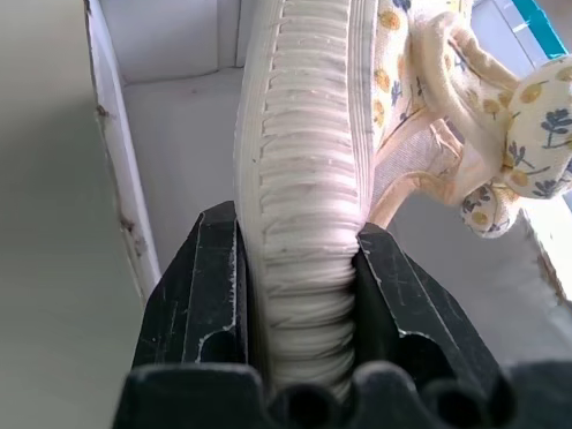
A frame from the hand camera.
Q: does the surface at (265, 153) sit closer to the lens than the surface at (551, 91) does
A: Yes
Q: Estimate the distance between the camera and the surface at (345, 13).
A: 9.0 centimeters
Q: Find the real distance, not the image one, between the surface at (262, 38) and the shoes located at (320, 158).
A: 2.8 centimeters
